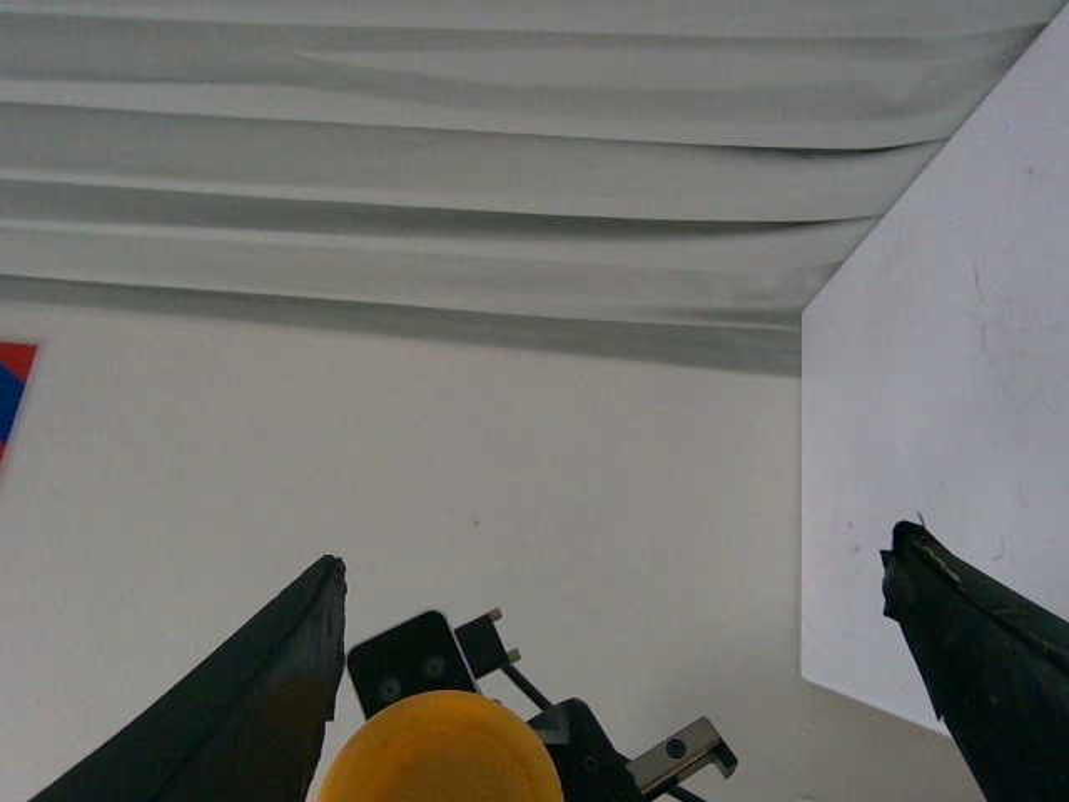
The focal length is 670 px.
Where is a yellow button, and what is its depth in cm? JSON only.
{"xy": [440, 744], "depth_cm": 9.7}
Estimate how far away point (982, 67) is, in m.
0.48
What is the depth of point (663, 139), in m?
0.54
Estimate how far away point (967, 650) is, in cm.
8.2
